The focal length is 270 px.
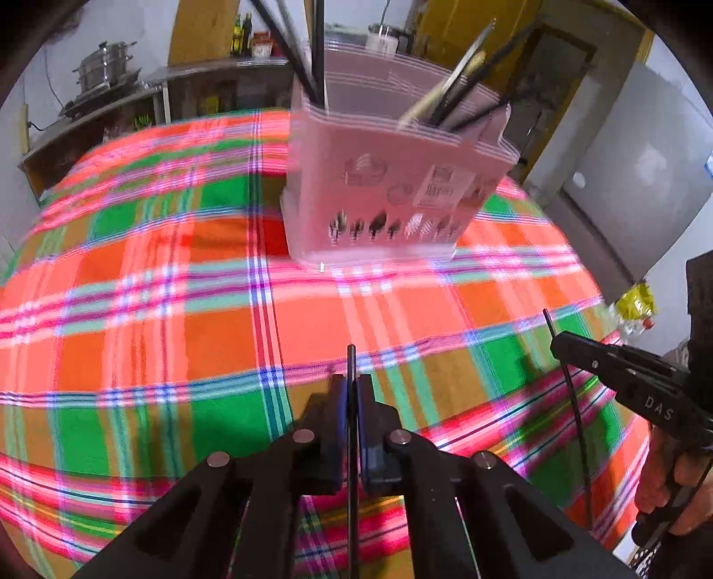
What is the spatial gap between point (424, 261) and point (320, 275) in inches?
3.41

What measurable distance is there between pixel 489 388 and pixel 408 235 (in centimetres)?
12.5

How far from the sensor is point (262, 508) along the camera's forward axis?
0.166 ft

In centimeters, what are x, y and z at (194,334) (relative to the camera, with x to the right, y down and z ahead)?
(-9.3, 1.3, 14.2)

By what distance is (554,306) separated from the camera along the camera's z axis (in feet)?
0.742

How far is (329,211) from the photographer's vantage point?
0.155 meters

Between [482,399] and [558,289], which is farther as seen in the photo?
[558,289]

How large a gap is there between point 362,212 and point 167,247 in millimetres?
145

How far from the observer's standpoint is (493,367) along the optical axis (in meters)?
0.177

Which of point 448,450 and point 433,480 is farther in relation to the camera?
point 448,450

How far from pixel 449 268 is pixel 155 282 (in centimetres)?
22.6

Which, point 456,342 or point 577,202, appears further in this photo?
point 577,202

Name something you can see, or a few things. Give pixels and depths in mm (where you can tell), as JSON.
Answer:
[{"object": "grey fridge", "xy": [637, 177]}, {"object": "pink utensil basket", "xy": [392, 191], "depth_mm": 151}, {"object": "black chopstick", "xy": [351, 361]}, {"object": "plaid tablecloth", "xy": [178, 311], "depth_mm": 146}]

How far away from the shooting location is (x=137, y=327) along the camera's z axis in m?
0.133

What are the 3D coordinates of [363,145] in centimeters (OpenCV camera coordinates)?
(0.5, -8.1, 11.7)

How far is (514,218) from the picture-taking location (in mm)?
294

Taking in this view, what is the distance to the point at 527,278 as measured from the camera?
9.37 inches

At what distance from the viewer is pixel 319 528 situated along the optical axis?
10.6 cm
